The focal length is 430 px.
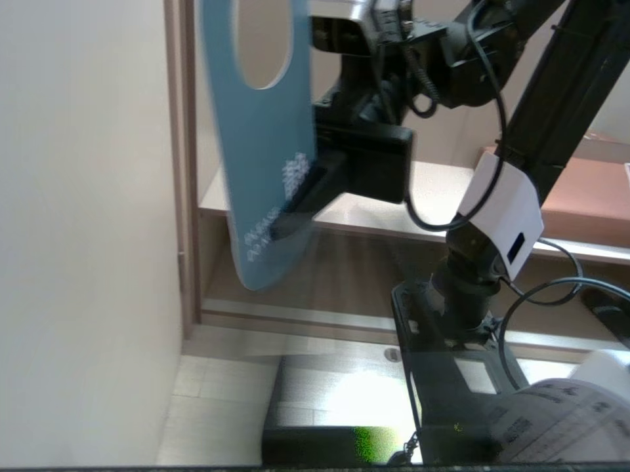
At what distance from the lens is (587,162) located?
1373 mm

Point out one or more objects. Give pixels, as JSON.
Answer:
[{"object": "sign", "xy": [264, 164]}]

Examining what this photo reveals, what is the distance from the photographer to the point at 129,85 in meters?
0.611

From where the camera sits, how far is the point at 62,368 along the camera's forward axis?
0.469 metres

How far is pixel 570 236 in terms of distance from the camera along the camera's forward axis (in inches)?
44.92

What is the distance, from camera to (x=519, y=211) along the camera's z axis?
1.567 feet

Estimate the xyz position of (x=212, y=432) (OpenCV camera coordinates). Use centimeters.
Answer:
(-25.6, 49.8, 106.3)

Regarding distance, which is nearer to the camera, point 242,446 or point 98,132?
point 98,132

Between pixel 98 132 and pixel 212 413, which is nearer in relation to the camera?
pixel 98 132

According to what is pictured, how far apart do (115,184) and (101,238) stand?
0.264 ft

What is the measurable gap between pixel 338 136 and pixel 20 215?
29.7 cm

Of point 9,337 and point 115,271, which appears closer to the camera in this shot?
point 9,337

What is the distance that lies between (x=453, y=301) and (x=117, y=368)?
1.706 feet

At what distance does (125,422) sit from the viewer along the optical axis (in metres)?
0.714

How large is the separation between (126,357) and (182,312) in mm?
474

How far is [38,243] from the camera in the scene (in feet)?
1.323

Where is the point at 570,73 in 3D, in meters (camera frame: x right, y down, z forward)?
(0.248, -0.158, 0.414)

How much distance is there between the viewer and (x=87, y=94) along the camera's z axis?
1.575ft
